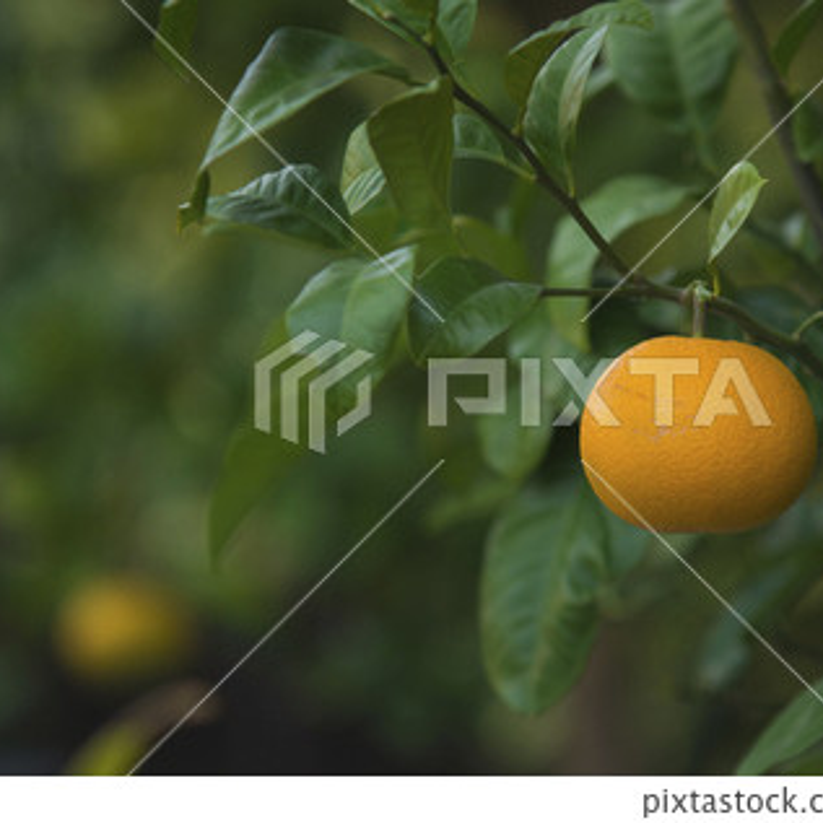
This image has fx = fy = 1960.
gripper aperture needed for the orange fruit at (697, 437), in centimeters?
approx. 6.5 cm
